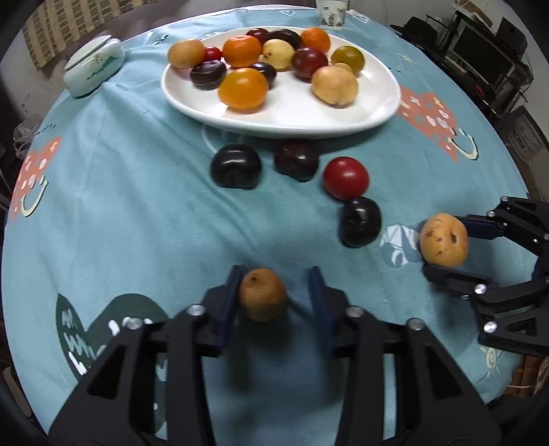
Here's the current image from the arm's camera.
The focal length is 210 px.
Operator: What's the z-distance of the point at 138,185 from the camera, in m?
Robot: 0.14
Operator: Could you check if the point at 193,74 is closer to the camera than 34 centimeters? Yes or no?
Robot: yes
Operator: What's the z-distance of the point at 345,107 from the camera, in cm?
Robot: 18
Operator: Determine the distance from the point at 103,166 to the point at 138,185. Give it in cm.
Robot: 6
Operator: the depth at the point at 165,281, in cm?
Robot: 12
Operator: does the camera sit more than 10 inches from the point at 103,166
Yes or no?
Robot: no
